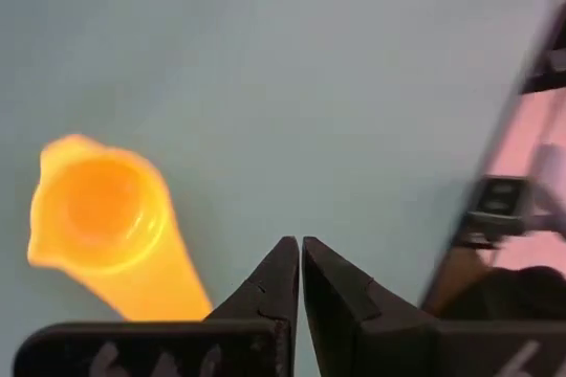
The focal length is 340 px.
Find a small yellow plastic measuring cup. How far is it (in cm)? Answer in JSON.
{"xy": [106, 237], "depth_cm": 15.8}
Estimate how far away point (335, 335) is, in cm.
7.0
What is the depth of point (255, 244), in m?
0.210
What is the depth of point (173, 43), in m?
0.178
